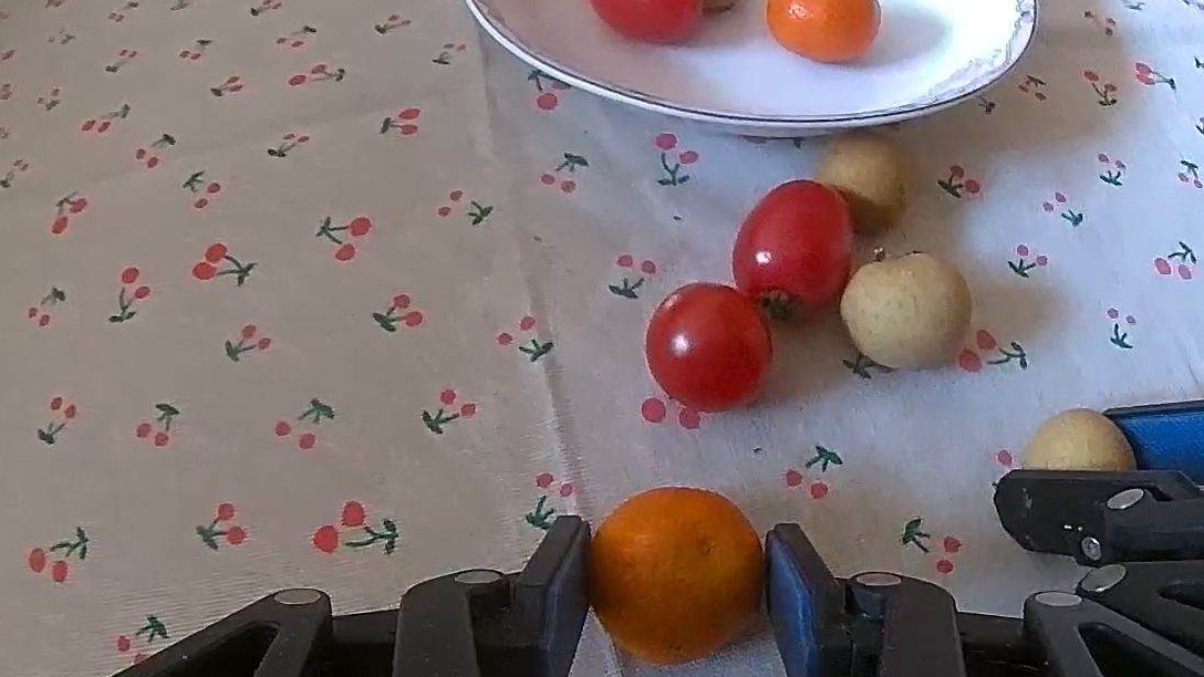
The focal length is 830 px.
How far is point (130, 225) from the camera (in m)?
0.209
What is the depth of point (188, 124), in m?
0.231
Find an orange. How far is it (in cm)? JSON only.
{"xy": [673, 560], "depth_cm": 14.0}
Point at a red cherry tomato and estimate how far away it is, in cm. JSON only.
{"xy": [709, 350], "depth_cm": 17.8}
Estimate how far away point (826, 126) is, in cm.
19.7
